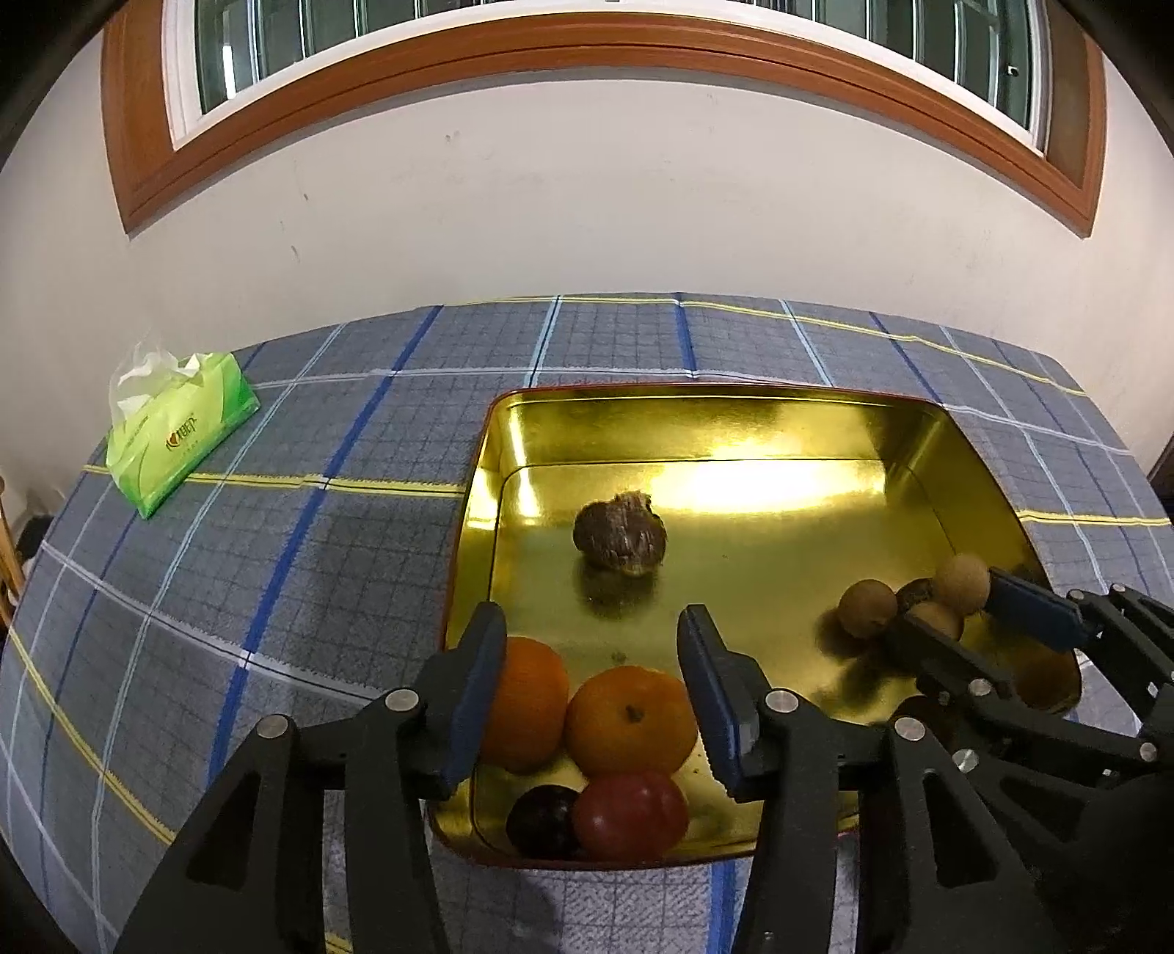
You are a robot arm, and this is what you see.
Depth reading at the dark wrinkled fruit located at 621,534?

~0.167 meters

How broad is the dark wrinkled fruit located at 621,534?

~0.034 meters

How far away from the viewer does the red fruit located at 629,820 sit?

~0.088 meters

